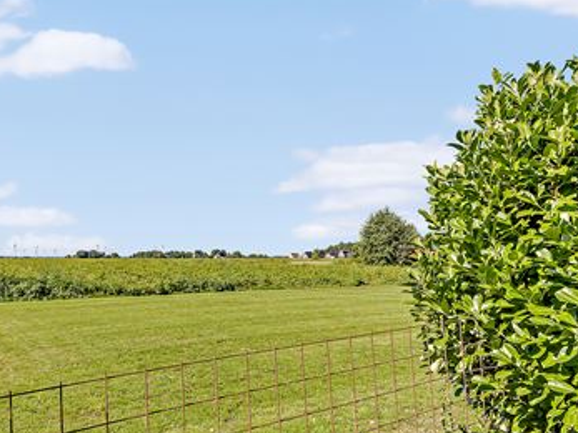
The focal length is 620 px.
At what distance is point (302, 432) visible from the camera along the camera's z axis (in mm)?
6876

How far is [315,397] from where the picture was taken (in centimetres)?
866

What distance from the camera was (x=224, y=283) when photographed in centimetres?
3939

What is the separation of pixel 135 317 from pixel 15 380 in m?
10.00

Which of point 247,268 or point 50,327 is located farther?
point 247,268

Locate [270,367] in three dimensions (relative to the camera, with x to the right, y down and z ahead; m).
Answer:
(-0.35, 2.72, 10.97)

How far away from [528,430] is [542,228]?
1.52 meters

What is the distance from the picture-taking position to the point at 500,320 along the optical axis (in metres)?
4.73

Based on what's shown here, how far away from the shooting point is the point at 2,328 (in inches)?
693

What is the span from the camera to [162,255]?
63539 millimetres

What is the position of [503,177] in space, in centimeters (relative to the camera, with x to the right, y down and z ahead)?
(158, -28, 481)

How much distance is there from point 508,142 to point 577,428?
6.78 feet

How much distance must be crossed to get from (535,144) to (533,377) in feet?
5.46

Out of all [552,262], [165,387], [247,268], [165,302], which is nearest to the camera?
[552,262]

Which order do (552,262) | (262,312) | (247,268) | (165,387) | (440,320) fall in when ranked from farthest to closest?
(247,268), (262,312), (165,387), (440,320), (552,262)

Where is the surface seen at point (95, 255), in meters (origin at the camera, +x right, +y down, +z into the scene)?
(-19.13, 3.93, 59.73)

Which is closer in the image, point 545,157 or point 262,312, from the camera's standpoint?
point 545,157

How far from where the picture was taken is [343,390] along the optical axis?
30.3 ft

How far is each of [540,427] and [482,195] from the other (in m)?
1.76

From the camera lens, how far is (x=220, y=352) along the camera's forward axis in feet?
42.4

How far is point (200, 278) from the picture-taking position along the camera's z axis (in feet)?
126

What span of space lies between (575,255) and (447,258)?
1.09 metres

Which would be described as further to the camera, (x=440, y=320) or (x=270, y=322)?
(x=270, y=322)
